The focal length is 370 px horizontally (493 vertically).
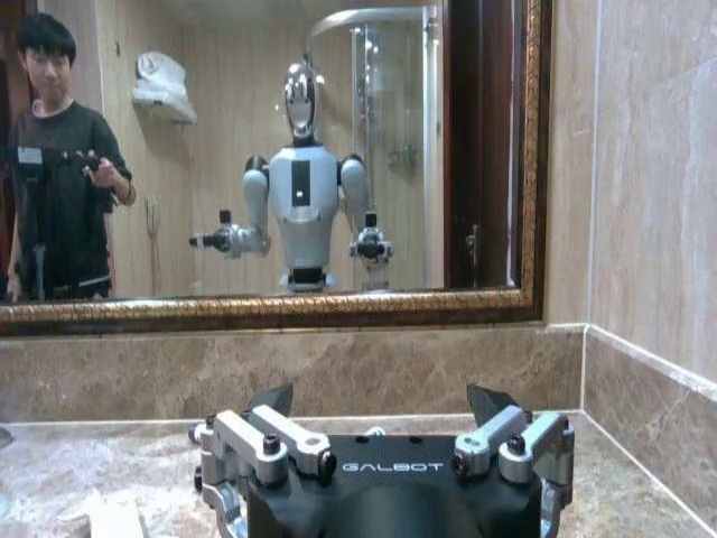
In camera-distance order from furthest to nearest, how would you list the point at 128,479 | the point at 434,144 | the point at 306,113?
1. the point at 434,144
2. the point at 306,113
3. the point at 128,479

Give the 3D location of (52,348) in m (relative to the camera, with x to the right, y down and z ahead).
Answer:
(-0.588, 0.101, 0.692)

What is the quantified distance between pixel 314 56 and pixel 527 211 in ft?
7.759

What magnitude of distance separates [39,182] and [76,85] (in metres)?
0.909

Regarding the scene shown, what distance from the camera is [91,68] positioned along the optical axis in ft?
6.828

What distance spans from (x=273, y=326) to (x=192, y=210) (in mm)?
2606

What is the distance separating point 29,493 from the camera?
1.725 ft

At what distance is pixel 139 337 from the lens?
688mm

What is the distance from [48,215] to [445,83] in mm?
1778

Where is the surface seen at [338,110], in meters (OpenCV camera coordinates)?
(-0.187, -1.035, 3.028)

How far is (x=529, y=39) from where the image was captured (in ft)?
1.912

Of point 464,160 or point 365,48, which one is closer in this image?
point 464,160

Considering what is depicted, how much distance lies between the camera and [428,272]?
232.2 centimetres

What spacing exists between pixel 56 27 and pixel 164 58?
1073mm

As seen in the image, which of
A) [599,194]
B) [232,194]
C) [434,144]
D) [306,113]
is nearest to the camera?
[599,194]

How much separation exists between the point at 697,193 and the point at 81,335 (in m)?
0.995

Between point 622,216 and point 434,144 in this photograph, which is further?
point 434,144

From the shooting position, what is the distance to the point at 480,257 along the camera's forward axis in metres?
1.695

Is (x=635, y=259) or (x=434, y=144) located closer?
(x=635, y=259)

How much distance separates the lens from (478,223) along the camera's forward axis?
5.561 feet

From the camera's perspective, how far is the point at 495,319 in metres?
0.672

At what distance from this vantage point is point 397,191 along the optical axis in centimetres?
319.5

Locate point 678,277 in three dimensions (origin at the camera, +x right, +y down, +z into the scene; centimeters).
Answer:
(42.1, 0.0, 48.3)
